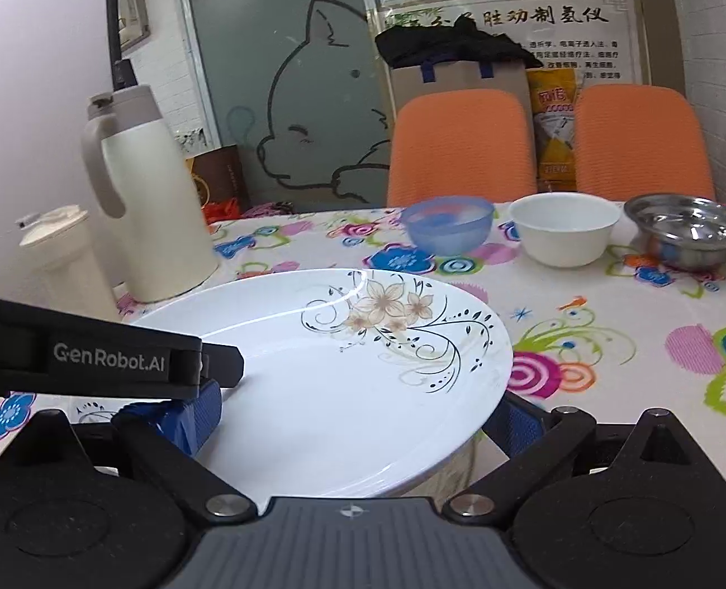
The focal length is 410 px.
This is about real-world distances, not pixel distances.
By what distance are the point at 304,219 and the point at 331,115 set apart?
1.070 m

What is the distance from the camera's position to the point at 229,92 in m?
1.615

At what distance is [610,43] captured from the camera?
1.009m

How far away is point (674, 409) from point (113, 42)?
3.071 ft

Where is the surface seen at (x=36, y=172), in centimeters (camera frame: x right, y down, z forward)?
(-52.9, -19.5, 50.2)

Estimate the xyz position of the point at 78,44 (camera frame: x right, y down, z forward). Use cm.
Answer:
(-50.4, -44.0, 51.1)

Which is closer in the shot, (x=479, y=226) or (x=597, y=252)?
(x=597, y=252)

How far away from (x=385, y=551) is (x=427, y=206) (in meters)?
0.447

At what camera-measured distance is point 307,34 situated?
138.4 cm

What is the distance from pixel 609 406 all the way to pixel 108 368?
24.7cm

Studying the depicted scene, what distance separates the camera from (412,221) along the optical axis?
1.491ft

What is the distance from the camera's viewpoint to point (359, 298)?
202 millimetres

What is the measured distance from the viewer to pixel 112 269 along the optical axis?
0.514 meters

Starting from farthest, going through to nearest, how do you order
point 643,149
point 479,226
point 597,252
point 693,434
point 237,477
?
point 643,149, point 479,226, point 597,252, point 693,434, point 237,477

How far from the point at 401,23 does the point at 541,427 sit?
1.501 meters

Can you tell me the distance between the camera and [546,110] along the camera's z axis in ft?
3.692

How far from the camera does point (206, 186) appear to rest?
1.630 m

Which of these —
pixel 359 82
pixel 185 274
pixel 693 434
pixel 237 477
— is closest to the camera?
pixel 237 477

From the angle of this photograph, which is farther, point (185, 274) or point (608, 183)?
point (608, 183)

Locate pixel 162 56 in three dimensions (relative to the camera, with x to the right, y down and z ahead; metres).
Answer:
(-0.974, -1.155, 1.621)

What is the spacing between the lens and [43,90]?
47.5 centimetres

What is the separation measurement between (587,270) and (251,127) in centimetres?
165.1

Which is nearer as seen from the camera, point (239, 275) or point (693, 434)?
point (693, 434)
